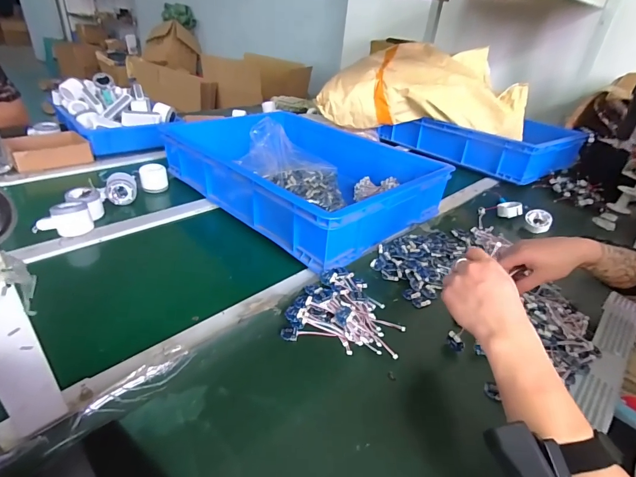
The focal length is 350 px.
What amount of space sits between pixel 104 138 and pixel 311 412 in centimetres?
94.6

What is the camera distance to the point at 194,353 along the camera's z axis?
1.455 feet

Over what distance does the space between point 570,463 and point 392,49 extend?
4.044 feet

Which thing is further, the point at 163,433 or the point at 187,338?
the point at 187,338

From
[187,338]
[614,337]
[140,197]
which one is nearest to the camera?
[187,338]

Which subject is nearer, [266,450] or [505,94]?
[266,450]

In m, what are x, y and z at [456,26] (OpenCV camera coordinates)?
(0.672, -1.030, 1.721)

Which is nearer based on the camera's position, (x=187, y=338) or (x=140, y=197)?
(x=187, y=338)

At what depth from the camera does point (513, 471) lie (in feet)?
0.912

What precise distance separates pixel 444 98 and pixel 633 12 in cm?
72.6

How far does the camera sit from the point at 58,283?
2.126ft

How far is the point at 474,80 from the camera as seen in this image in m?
1.078

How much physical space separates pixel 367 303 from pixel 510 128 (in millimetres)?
893

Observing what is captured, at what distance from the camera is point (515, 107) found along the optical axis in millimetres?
1090

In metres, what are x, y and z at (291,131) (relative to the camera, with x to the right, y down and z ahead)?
(-0.079, -0.321, 1.061)

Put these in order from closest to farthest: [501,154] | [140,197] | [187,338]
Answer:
[187,338] → [140,197] → [501,154]

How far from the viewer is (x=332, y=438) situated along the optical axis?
15.38 inches

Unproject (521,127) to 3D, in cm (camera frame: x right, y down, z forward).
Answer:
(64.1, -35.0, 111.5)

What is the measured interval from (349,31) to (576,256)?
84.86 inches

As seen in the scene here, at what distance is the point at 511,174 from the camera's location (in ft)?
3.409

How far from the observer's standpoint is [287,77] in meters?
2.176

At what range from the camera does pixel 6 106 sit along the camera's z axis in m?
1.161

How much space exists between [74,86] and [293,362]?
107.5cm
